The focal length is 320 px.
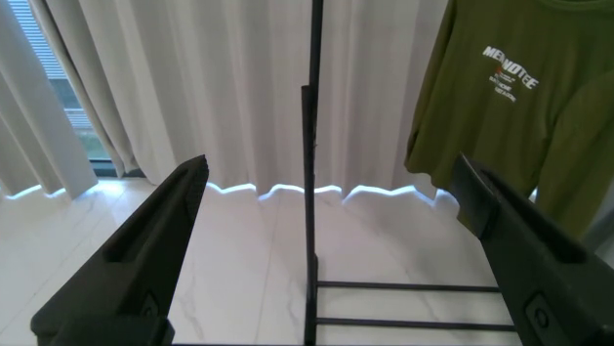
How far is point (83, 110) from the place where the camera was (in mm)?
1410

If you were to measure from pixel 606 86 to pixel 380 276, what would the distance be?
90.4cm

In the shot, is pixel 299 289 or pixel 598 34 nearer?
pixel 598 34

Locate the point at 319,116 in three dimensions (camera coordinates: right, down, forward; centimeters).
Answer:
(5.8, -24.8, 140.7)

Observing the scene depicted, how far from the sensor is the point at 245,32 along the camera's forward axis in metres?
1.218

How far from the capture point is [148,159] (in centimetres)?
157.9

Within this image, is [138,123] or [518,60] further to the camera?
[138,123]

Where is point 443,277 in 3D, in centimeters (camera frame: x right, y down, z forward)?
(51.8, 39.4, 119.3)

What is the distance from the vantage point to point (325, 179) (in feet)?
5.275

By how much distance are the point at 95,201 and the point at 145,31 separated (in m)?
0.892

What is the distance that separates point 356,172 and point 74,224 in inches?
52.66

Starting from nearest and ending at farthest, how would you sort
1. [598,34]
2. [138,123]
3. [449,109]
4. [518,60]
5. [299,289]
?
[598,34] → [518,60] → [449,109] → [299,289] → [138,123]

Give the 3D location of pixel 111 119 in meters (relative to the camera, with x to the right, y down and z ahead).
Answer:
(-0.914, -0.250, 1.462)

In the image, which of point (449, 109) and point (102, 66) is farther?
point (102, 66)

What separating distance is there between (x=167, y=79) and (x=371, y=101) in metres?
0.871

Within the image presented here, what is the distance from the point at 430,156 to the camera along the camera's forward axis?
875mm

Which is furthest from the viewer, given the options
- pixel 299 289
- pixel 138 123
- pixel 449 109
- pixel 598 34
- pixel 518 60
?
pixel 138 123

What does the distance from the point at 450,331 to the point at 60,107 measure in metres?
1.815

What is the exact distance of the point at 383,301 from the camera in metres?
1.103

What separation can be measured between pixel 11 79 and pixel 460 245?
1956 millimetres

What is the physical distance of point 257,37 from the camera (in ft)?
4.056

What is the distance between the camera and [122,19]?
3.863 ft

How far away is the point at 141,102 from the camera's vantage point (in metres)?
1.387
